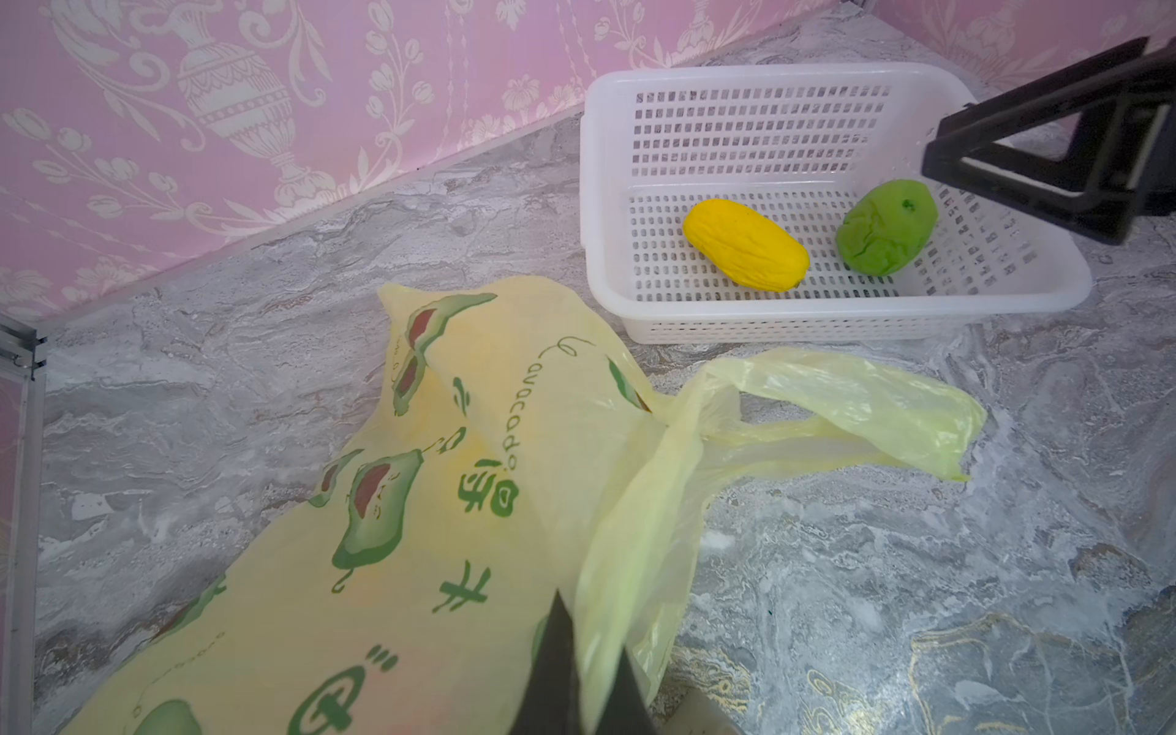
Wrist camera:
**Question:** To centre the green fruit at <884, 233>, which direction would be productive to pan, right or left?
**Answer:** right

**Question:** If the goal is to get the green fruit at <884, 233> nearer the photo's vertical midline, should I tap its left or right side?
**Answer:** right

